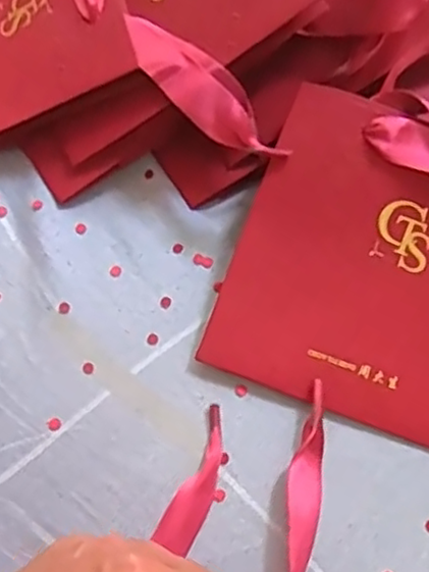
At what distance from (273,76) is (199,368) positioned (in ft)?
0.514

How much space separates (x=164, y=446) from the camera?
0.292 metres

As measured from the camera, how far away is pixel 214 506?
0.927 ft

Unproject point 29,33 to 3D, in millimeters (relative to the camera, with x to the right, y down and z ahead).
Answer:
(-98, -132, 356)

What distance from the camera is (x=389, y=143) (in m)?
0.324

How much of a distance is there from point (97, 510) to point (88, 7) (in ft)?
0.791

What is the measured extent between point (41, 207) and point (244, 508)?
6.95 inches

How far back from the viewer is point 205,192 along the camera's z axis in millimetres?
351

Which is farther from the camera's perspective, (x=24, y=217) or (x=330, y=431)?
(x=24, y=217)

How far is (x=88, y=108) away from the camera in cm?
33.4

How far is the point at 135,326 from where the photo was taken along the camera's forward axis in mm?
316

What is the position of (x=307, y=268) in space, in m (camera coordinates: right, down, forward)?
(0.042, -0.007, 0.319)

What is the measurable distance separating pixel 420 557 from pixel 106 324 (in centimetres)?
17.0

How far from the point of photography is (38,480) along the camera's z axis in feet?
0.913

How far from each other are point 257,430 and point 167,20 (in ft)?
0.683

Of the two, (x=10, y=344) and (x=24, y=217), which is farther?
(x=24, y=217)

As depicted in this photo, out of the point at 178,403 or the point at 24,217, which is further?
the point at 24,217

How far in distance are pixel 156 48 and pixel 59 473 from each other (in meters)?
0.205

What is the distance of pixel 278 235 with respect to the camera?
320 mm

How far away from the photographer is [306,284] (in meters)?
0.317

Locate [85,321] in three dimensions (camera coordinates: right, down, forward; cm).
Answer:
(-6.2, 1.7, 31.4)
